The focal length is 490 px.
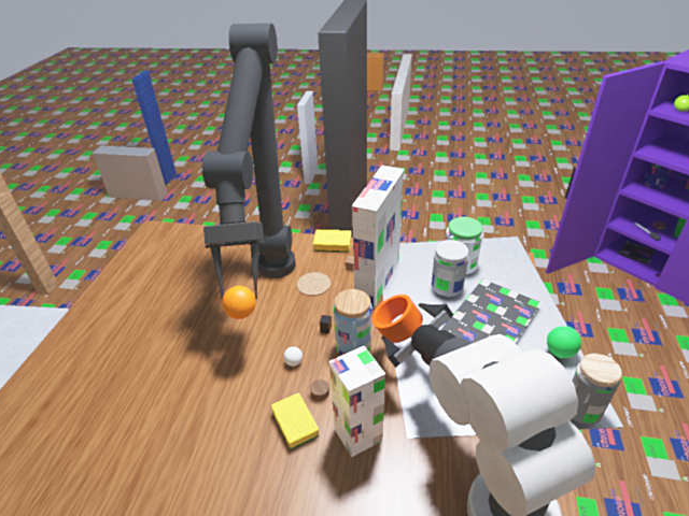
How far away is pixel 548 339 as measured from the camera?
1050 millimetres

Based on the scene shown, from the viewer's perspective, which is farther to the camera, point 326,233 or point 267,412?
point 326,233

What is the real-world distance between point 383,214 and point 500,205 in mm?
1891

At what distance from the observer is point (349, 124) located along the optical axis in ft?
6.613

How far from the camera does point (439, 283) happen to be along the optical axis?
1195 millimetres

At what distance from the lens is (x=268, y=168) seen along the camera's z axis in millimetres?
1142

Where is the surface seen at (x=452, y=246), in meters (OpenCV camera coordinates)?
(0.255, -0.027, 1.176)

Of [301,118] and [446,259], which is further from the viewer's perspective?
[301,118]

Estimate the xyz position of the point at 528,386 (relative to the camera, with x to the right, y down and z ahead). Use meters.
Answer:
(0.240, 0.169, 0.658)

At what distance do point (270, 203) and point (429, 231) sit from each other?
5.132ft

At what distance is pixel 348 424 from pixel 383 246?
439 mm

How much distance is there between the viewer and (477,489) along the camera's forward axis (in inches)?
32.07

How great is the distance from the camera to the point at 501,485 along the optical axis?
69.2 centimetres

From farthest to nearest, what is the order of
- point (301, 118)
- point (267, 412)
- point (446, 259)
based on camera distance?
point (301, 118), point (446, 259), point (267, 412)

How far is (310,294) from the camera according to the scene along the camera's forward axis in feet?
4.054

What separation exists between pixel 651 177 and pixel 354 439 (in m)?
1.940

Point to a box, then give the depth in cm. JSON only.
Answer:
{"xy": [377, 232], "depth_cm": 106.5}

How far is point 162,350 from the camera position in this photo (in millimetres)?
1107

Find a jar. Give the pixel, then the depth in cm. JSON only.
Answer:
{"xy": [594, 387], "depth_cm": 87.2}
